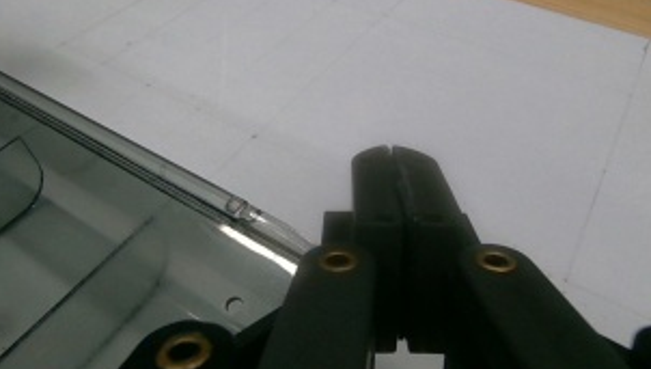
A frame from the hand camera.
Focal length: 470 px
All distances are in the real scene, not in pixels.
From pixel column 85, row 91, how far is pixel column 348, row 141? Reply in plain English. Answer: Estimated: 117 mm.
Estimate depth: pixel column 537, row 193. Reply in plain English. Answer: About 161 mm.
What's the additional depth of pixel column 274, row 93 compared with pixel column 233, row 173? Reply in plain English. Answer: Roughly 28 mm farther from the camera.
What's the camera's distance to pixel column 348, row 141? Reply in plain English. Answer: Its depth is about 181 mm.
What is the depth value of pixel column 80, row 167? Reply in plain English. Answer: It's about 176 mm away.
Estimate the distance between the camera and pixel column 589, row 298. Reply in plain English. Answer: 135 mm, roughly.
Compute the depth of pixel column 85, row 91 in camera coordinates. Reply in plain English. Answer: Close to 206 mm.
